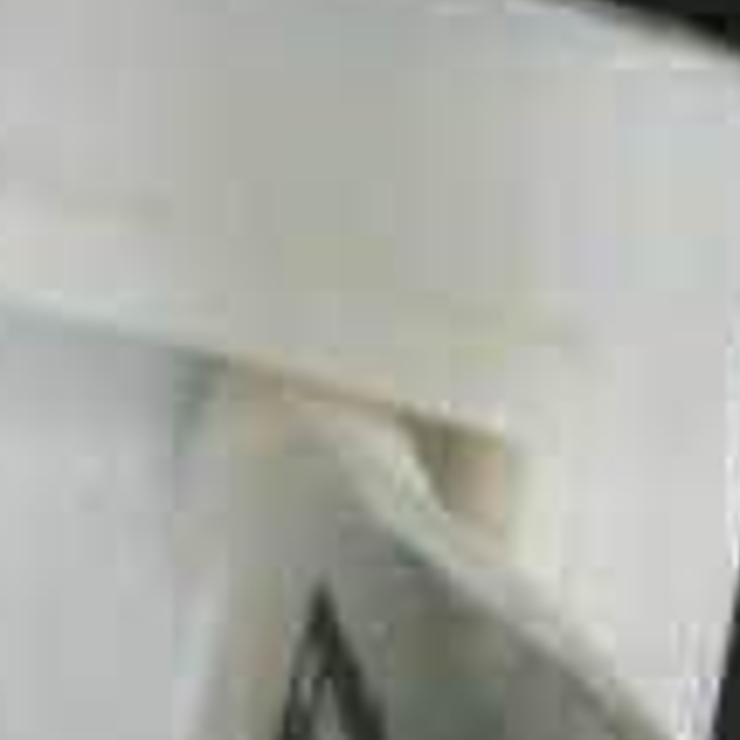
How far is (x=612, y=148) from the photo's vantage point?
11.9 centimetres

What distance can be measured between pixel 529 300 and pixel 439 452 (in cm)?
1.5

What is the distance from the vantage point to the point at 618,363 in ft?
0.403

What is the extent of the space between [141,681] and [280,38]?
0.061 meters

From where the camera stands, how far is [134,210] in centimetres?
11.0

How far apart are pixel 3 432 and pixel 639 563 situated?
7.8 centimetres

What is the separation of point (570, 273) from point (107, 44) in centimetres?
5.1

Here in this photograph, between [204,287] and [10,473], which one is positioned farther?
[10,473]

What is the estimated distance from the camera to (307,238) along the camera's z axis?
11.4 centimetres

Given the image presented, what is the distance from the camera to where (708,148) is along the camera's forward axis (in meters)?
0.120

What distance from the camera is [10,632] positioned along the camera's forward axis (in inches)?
5.60

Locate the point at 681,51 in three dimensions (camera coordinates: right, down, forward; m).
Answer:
(0.033, -0.019, 0.118)

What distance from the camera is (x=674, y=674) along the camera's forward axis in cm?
13.1

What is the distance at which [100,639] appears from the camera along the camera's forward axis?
0.476 ft

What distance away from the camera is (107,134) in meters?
0.108

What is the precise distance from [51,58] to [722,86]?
0.071 metres

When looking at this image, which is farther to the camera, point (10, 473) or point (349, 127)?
point (10, 473)

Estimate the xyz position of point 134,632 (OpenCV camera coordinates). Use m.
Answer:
(-0.031, 0.020, 0.146)

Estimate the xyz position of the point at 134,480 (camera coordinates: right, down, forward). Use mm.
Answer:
(-31, 8, 142)

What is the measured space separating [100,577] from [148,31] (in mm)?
52
